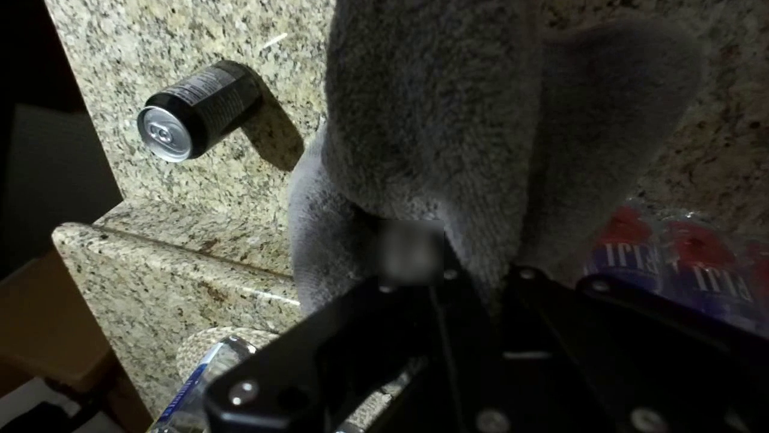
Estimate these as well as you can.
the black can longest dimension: 5.1 inches
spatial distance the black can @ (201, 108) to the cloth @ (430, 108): 12.3 inches
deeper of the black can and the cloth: the black can
